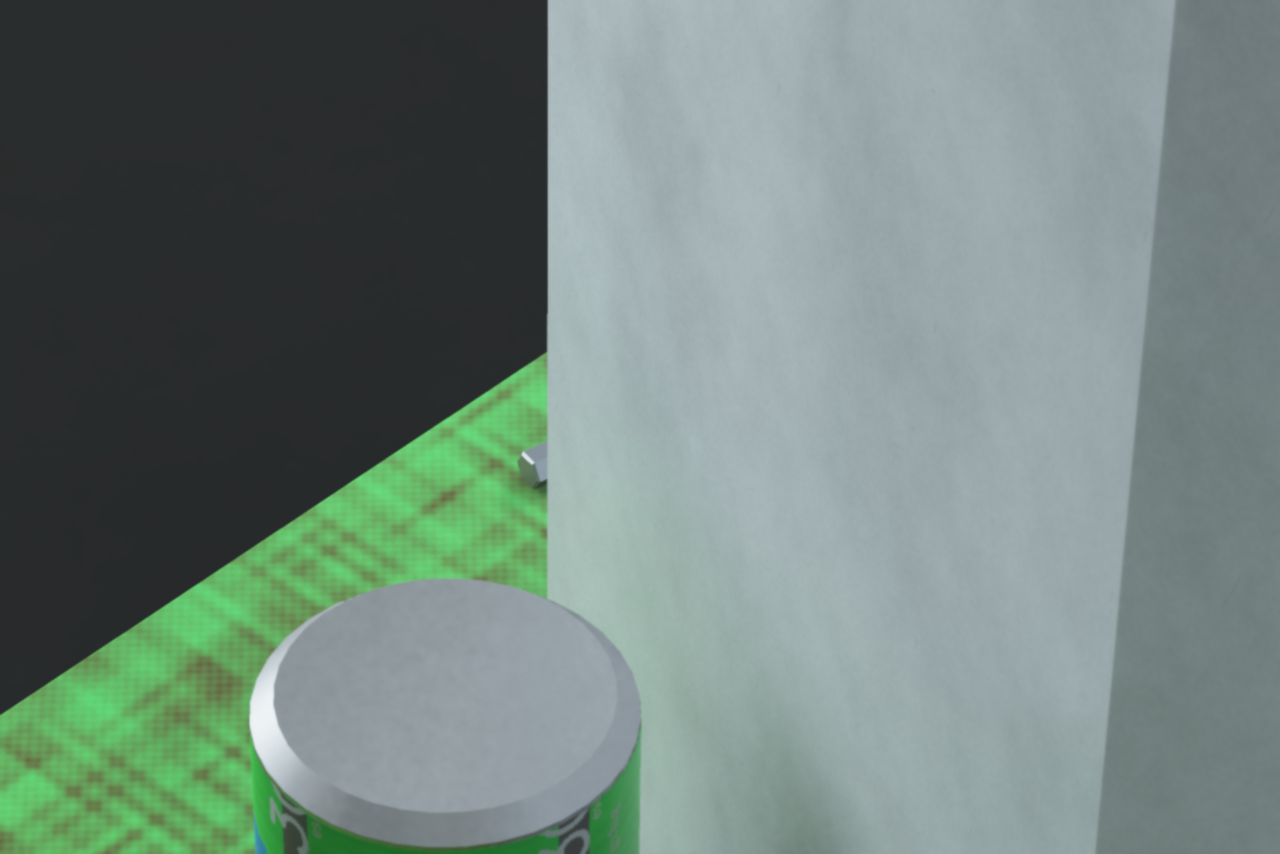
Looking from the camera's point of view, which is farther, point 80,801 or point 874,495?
point 80,801

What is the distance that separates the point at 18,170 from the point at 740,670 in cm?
142.5

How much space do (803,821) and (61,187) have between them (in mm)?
1432

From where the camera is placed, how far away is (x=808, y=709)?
2.913ft

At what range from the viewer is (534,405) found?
1.139 m

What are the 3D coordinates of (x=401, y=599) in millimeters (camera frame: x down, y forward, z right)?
(30, 908, -41)

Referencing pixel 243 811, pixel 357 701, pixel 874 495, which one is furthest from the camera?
pixel 243 811

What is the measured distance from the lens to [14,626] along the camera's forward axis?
81.93 inches

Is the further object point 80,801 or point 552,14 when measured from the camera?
point 80,801

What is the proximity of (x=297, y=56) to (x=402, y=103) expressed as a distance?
59mm

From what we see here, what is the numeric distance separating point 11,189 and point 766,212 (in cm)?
147.8

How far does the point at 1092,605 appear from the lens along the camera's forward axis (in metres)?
0.748

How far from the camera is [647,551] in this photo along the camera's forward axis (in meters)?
0.960

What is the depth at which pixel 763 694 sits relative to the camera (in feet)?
2.988

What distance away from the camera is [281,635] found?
1.082 m

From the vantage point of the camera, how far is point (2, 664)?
6.772 feet

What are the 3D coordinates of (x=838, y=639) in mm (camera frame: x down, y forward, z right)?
(35, 864, 32)

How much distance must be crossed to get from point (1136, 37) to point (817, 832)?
0.245 m

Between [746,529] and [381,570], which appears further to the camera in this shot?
[381,570]

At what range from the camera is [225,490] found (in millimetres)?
2145

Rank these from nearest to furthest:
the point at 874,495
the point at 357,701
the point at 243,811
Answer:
the point at 874,495 → the point at 357,701 → the point at 243,811

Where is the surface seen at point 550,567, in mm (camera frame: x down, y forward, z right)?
(27, 1028, -17)

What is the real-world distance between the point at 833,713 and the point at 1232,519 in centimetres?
20.1
